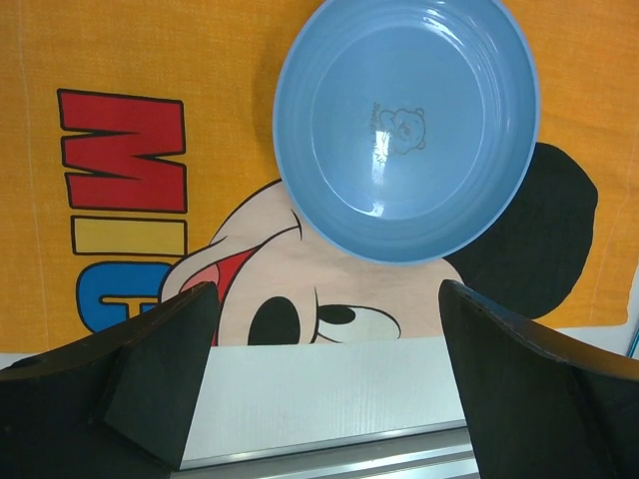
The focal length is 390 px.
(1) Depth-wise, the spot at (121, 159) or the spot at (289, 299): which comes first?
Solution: Should be the spot at (121, 159).
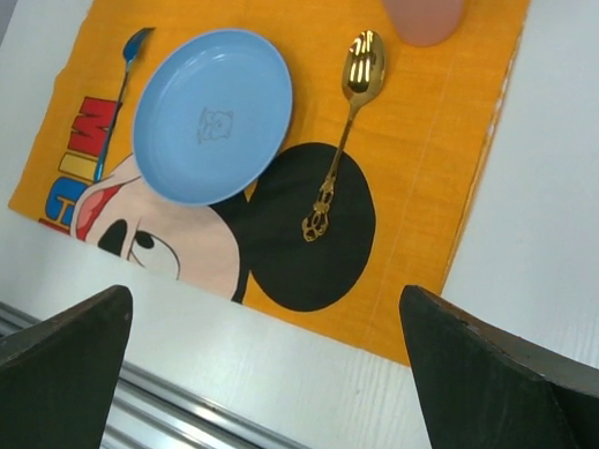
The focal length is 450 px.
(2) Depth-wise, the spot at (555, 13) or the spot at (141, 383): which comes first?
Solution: Should be the spot at (555, 13).
